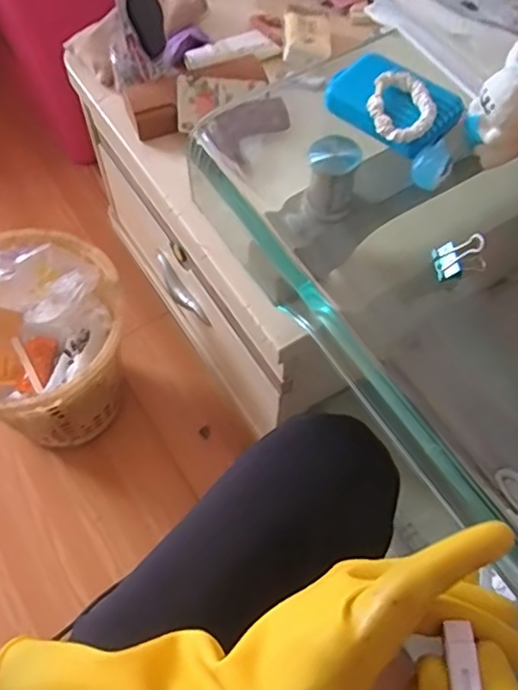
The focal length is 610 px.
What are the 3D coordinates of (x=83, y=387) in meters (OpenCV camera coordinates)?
(-0.220, 0.056, 0.743)

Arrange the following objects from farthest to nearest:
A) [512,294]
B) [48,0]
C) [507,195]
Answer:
[48,0] > [512,294] > [507,195]

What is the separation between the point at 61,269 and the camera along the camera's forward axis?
0.779m

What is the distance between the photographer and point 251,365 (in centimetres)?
83.7

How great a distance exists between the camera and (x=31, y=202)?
1.193m

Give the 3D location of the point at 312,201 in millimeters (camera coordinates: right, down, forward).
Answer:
(44, -121, 542)

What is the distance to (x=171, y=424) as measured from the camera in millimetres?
902

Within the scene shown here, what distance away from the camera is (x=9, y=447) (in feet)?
2.892

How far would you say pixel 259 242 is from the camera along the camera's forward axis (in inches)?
22.12

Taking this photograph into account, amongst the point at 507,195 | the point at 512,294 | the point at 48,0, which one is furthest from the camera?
the point at 48,0

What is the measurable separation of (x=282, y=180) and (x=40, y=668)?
54.6 centimetres

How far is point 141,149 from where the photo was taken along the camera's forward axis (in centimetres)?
70.8

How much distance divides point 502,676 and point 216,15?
2.628ft

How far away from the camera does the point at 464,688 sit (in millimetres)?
243

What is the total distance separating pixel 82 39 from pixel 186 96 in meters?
0.176

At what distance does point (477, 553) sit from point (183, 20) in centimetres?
74.8

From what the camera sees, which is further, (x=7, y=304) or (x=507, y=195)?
(x=7, y=304)

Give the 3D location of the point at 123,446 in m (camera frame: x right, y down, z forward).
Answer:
(-0.205, 0.156, 0.888)

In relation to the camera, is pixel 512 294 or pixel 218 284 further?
pixel 512 294

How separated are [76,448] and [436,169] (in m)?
0.647

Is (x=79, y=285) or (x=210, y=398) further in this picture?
(x=210, y=398)

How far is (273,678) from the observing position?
247 mm

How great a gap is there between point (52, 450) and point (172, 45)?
1.855 feet
